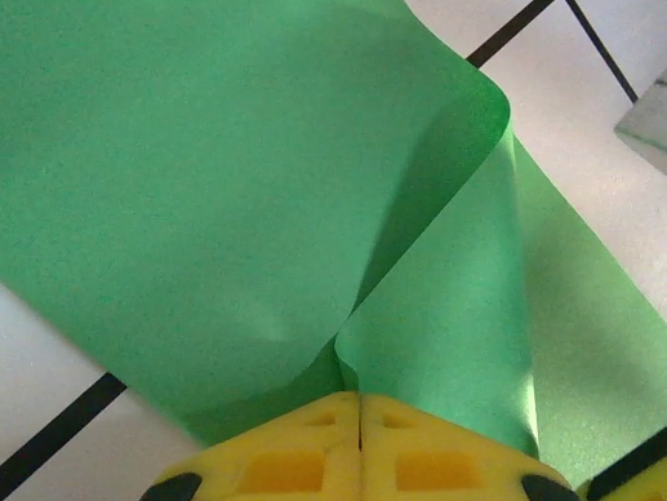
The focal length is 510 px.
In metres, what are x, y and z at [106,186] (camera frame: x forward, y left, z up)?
(0.085, 0.038, 0.011)

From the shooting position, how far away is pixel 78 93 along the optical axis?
3.34 inches

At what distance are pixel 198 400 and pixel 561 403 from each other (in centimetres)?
8.5

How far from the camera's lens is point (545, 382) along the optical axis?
0.390 ft

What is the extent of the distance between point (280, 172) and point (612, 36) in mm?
119

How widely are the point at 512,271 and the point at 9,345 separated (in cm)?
9.8

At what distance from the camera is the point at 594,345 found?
0.127m

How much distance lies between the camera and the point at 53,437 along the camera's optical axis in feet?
0.254

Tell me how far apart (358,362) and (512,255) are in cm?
4.6

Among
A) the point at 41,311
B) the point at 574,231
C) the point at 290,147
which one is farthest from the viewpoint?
the point at 574,231

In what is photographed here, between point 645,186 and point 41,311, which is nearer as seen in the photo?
point 41,311

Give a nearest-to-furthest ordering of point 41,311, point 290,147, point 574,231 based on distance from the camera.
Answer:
point 41,311
point 290,147
point 574,231

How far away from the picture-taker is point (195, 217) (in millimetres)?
90

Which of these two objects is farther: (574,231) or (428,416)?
(574,231)

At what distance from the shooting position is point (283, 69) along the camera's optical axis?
0.101 meters

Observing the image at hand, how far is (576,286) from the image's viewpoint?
128 millimetres

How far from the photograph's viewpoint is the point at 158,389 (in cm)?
8.4

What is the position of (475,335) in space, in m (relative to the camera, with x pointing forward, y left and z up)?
(0.111, -0.031, -0.018)

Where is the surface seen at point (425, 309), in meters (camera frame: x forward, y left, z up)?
(0.106, -0.019, -0.012)

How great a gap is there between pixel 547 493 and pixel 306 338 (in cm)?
4.8

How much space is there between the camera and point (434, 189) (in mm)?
112

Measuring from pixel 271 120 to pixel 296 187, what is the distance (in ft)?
0.046
